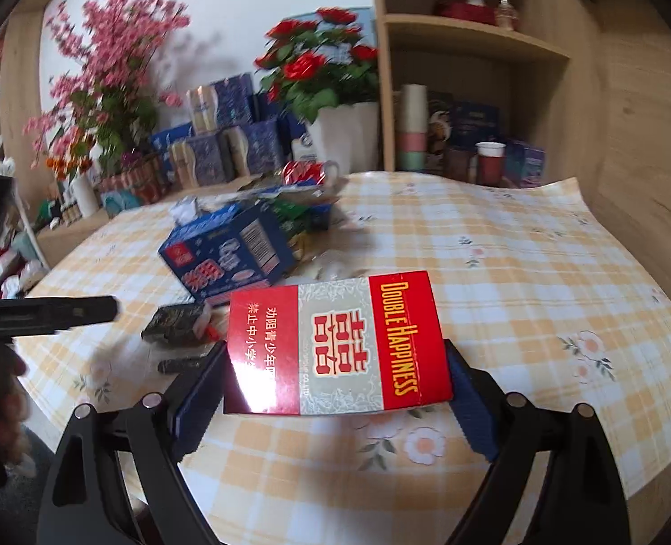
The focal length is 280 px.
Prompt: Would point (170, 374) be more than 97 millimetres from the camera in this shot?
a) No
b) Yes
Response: b) Yes

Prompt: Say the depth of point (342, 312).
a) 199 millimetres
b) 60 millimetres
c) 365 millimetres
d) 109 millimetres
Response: d) 109 millimetres

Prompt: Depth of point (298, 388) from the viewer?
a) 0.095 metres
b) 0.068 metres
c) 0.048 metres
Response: a) 0.095 metres

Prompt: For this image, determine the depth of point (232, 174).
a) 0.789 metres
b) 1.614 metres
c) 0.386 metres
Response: a) 0.789 metres

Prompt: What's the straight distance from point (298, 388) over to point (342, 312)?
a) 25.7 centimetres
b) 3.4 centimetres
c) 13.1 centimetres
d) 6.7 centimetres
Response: b) 3.4 centimetres

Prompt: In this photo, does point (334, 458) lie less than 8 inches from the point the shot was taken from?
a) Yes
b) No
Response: a) Yes

